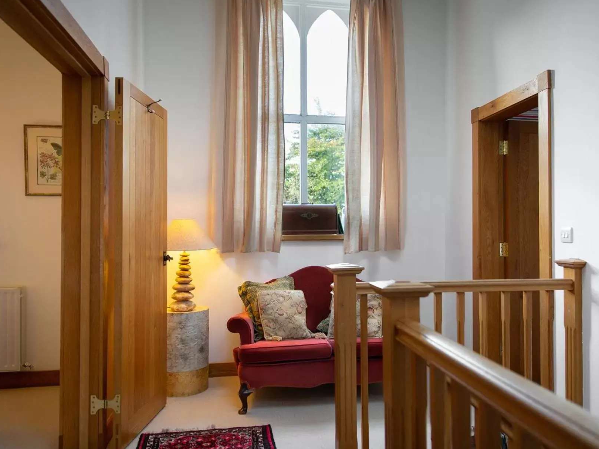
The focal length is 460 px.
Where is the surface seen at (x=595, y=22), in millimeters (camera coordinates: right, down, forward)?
(1551, -1059, 2379)

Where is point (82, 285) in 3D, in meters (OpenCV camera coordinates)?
(-1.16, 0.33, 2.51)

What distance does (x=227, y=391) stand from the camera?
137 inches

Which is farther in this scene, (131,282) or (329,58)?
(329,58)

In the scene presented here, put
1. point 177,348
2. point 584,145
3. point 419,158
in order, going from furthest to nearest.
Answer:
point 419,158
point 177,348
point 584,145

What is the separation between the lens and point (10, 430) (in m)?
2.81

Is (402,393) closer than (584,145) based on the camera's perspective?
Yes

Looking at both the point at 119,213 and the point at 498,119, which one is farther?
the point at 498,119

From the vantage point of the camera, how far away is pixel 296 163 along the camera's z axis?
163 inches

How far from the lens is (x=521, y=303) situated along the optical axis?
353 centimetres

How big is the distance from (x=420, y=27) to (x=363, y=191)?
5.18ft

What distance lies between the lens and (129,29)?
341cm

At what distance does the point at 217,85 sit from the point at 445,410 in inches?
133

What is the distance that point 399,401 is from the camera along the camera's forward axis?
1307 millimetres

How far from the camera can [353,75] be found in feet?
12.9

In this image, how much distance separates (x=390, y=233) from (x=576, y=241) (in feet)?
5.29

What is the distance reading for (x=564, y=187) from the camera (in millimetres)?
2658

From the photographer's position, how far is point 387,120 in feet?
13.0

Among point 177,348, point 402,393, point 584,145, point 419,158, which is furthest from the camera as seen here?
point 419,158

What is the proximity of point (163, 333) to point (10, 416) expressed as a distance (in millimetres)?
1060

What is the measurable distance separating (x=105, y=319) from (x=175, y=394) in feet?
3.60

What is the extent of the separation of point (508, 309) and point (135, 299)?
6.78 feet

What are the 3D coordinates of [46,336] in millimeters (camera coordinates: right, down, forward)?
(-1960, 866, 3652)
